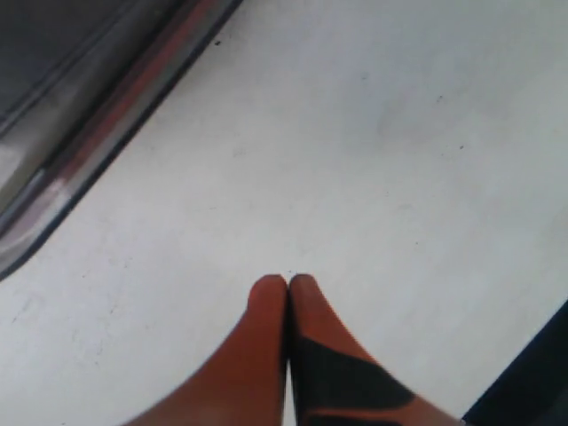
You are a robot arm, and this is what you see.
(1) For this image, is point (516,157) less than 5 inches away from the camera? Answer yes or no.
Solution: no
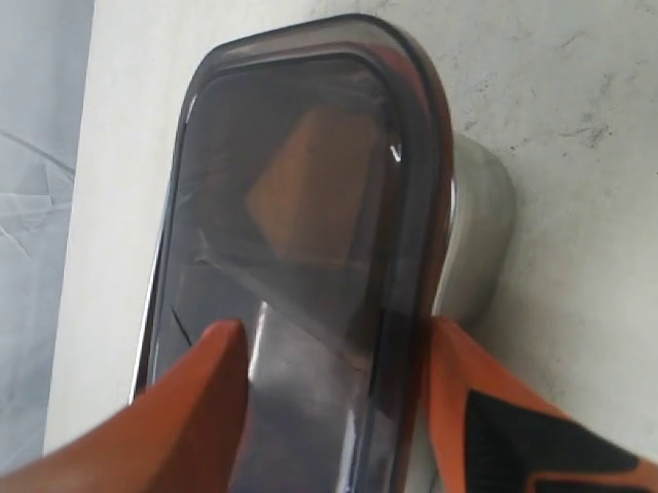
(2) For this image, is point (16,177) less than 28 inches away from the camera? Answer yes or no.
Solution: yes
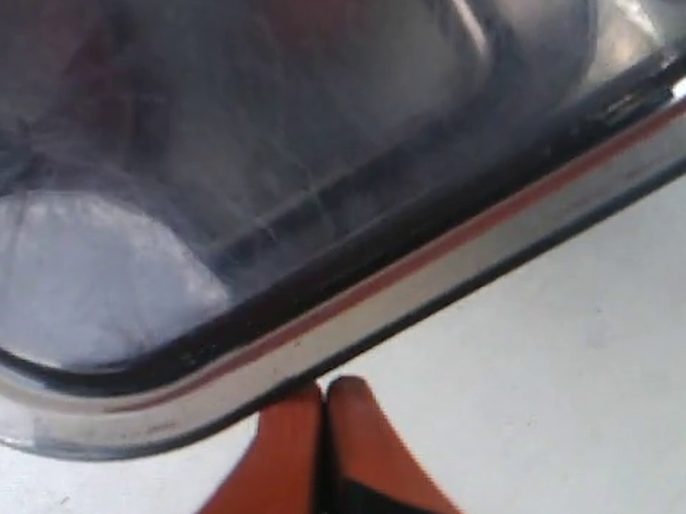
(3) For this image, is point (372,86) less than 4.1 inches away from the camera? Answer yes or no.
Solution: no
